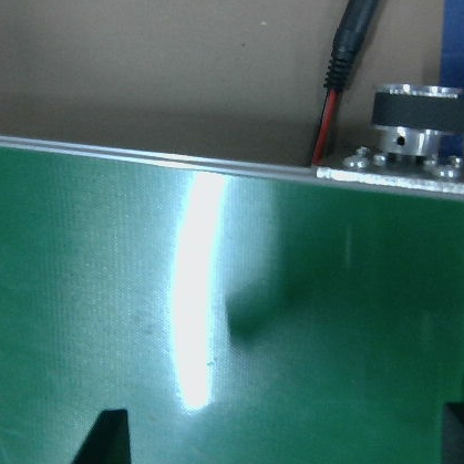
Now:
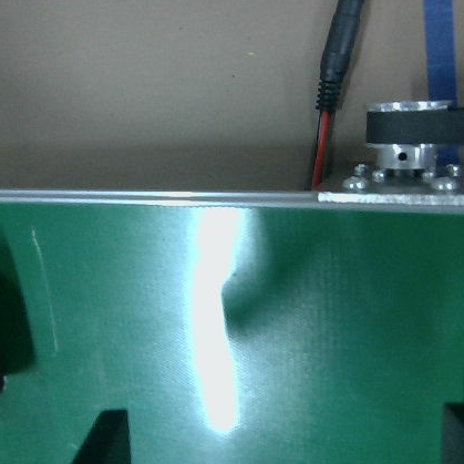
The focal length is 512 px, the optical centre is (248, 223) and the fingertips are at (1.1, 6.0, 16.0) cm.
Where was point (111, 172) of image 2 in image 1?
[108, 132]
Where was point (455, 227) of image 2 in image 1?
[452, 215]
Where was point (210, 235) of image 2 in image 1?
[204, 201]
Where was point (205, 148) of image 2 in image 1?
[206, 116]
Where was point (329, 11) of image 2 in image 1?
out of view
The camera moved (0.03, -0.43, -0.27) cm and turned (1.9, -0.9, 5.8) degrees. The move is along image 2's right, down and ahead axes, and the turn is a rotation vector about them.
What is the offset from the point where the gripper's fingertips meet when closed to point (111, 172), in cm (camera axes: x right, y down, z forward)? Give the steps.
Match in image 1: (108, 132)
Lens distortion: small
Corrected for the turn = (108, 132) rotated by (-1.9, 0.9, -5.8) degrees = (110, 164)
Shift in y = 164 − 172 = -8 px, too small to triangulate
Estimated depth ≈ 25.0 cm
Right of the camera = (x − centre x) × depth / focal length = (111 − 248) × 25.0 / 512 = -6.7 cm
Down from the camera = (y − centre y) × depth / focal length = (172 − 223) × 25.0 / 512 = -2.5 cm
Offset = (right, down, depth) − fingertips = (-6.7, -2.5, 25.0) − (1.1, 6.0, 16.0) = (-7.8, -8.5, 9.0) cm
Would the fingertips close on that exact spot? no
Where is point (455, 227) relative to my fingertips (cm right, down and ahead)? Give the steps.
Match in image 1: (452, 215)
Lens distortion: small
Corrected for the turn = (452, 215) rotated by (-1.9, 0.9, -5.8) degrees = (460, 211)
Shift in y = 211 − 227 = -16 px
Pixels from centre = 211 − 223 = -12 px
Depth = (focal length × move down − pixels from centre × move ahead) / shift = (512 × (-0.43) − (-12) × (-0.27)) / (-16) = (-220.16 − 3.24) / (-16) = -223.4 / (-16) = 14.0 cm
Right of the camera = (x − centre x) × depth / focal length = (455 − 248) × 14.0 / 512 = 5.7 cm
Down from the camera = (y − centre y) × depth / focal length = (227 − 223) × 14.0 / 512 = 0.1 cm
Offset = (right, down, depth) − fingertips = (5.7, 0.1, 14.0) − (1.1, 6.0, 16.0) = (4.6, -5.9, -2.0) cm
Would the fingertips close on that exact spot? no
